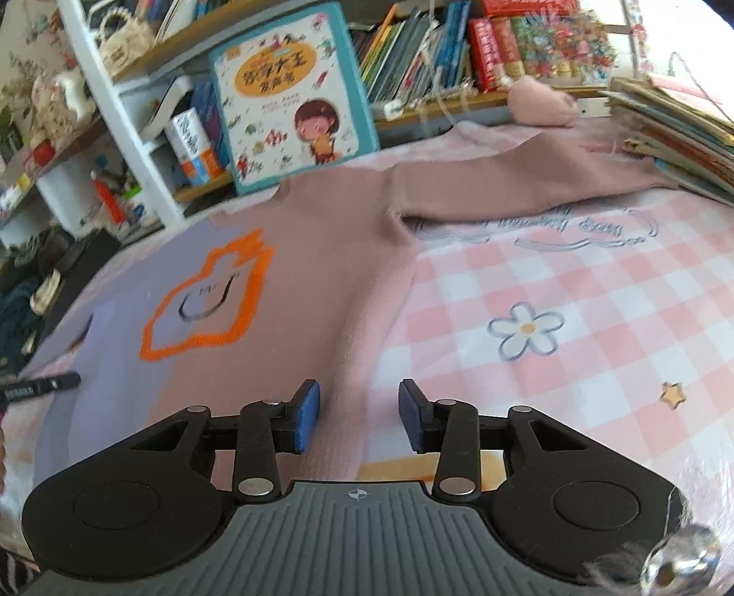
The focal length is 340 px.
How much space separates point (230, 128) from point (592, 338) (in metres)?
0.577

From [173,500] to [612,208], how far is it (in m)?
0.329

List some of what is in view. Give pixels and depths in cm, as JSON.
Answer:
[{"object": "pink checked cloth", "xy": [573, 321], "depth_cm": 16.8}, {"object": "sweater", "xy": [320, 239], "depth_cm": 30.6}]

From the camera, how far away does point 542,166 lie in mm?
278

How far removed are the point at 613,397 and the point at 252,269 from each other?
11.57 inches

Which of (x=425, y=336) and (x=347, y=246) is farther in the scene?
(x=347, y=246)

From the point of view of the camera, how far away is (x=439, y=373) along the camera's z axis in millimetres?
177

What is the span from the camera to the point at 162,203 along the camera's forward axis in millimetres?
566

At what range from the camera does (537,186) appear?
0.266 meters

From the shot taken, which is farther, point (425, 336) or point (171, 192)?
point (171, 192)

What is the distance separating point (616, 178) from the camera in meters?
0.239

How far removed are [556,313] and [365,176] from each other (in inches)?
10.40

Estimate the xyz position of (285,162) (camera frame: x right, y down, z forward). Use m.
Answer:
(-0.113, -0.226, 0.500)

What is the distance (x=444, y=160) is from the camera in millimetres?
386

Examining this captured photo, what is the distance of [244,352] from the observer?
225mm

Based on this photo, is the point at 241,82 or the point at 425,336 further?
the point at 241,82

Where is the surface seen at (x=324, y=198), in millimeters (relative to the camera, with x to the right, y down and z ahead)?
(-35, -118, 363)

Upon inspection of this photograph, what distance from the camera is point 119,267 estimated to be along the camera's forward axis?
54.0 cm
